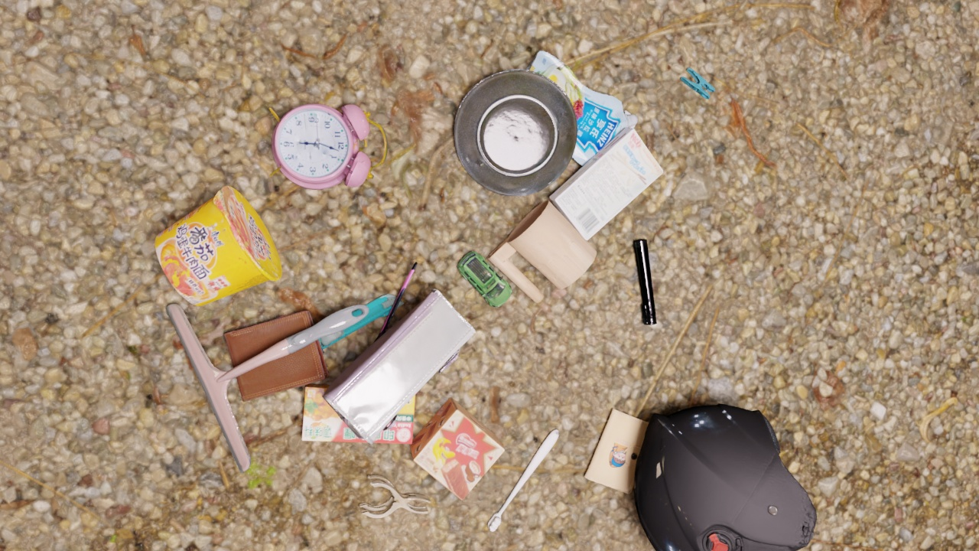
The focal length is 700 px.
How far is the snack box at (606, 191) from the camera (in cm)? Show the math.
Endpoints: (568, 220), (648, 149)
Physical size ≈ 15.8 cm
Size in the image = √((648 - 568)² + (220 - 149)²) = 107 px
Depth = focal length × physical size / size in the image = 700 × 15.8 / 107 = 103.4 cm
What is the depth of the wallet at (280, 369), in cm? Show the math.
Endpoints: (236, 379), (323, 354)
Physical size ≈ 12.5 cm
Size in the image = √((323 - 236)² + (379 - 354)²) = 91 px
Depth = focal length × physical size / size in the image = 700 × 12.5 / 91 = 96.2 cm
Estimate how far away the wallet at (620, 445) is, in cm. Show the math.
Endpoints: (633, 416), (606, 487)
Physical size ≈ 11.6 cm
Size in the image = √((633 - 606)² + (487 - 416)²) = 76 px
Depth = focal length × physical size / size in the image = 700 × 11.6 / 76 = 106.8 cm
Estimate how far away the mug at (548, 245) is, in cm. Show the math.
Endpoints: (515, 284), (573, 226)
Physical size ≈ 12.0 cm
Size in the image = √((573 - 515)² + (284 - 226)²) = 82 px
Depth = focal length × physical size / size in the image = 700 × 12.0 / 82 = 102.4 cm
